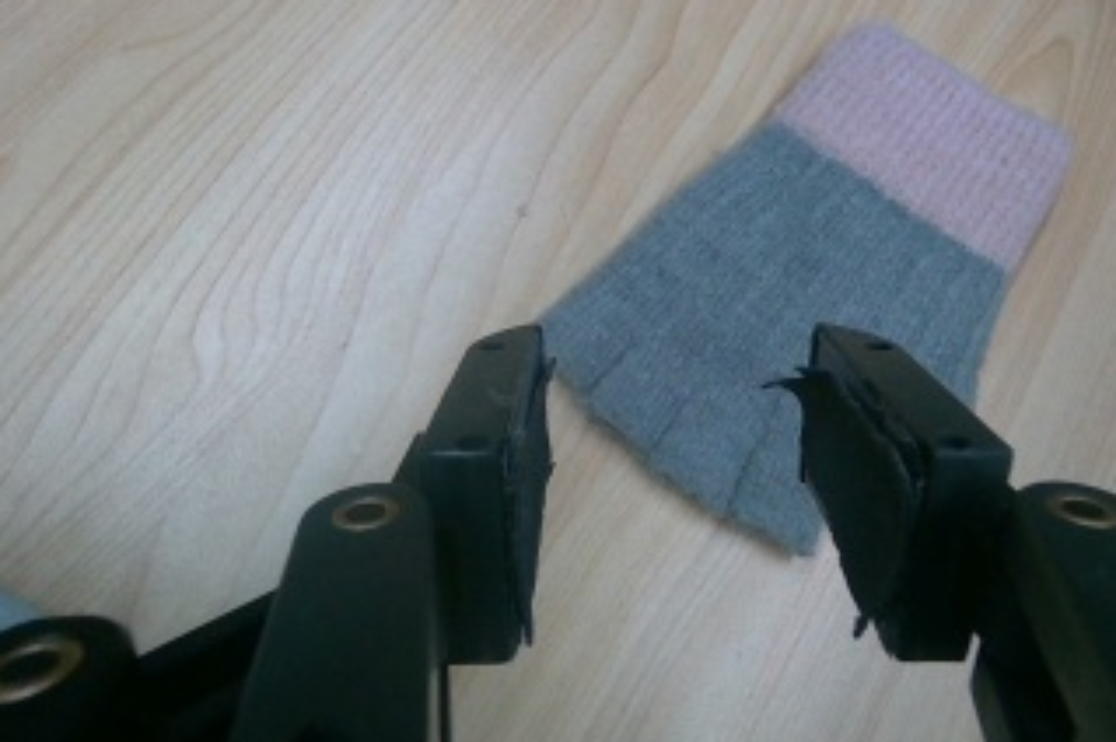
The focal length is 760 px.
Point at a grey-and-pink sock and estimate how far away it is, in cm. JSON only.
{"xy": [858, 218], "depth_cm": 22.7}
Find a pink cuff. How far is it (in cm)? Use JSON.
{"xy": [949, 148], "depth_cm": 23.4}
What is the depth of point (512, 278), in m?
0.211
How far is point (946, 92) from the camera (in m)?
0.237
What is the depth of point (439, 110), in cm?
22.3
